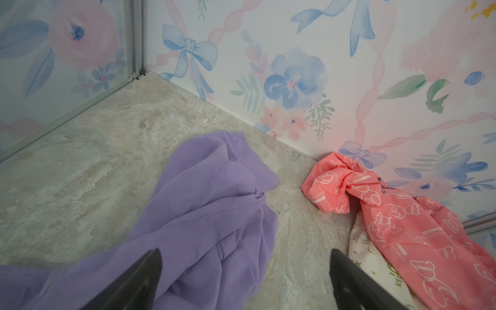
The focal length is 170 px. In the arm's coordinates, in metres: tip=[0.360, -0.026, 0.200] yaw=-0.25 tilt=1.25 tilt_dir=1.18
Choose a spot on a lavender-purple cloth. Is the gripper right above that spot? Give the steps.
Lavender-purple cloth: pixel (209, 221)
Going straight down, the gripper lands at: (187, 301)
Gap right in the picture ≈ 0.009 m
Gap up in the picture ≈ 0.082 m
Picture right, in the arm's axes = (cos(yaw), sin(yaw)) = (cos(-0.25), sin(-0.25)) = (0.969, -0.247)
Picture up, in the arm's axes = (-sin(yaw), cos(yaw)) = (0.247, 0.969)
Move = gap right × picture right + gap up × picture up = 0.009 × (0.969, -0.247) + 0.082 × (0.247, 0.969) = (0.029, 0.077) m
Goal = tip + move = (0.360, -0.026) + (0.029, 0.077) = (0.389, 0.051) m
Length of the move = √(0.029² + 0.077²) = 0.082 m
Lined up (within 0.02 m)? 0.082 ≥ 0.02, so no
